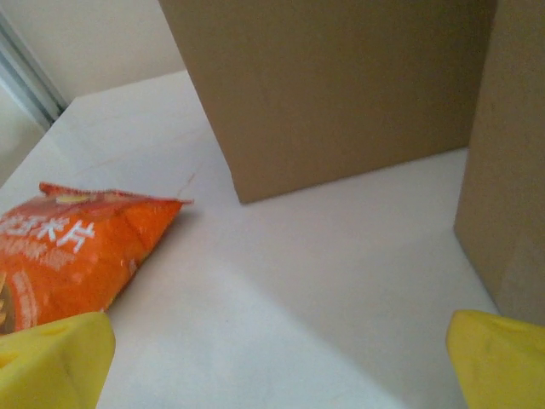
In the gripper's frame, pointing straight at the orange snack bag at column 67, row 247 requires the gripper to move down.
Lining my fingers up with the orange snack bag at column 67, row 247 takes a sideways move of 10.7 cm left.
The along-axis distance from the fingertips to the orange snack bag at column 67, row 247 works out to 7.4 cm.
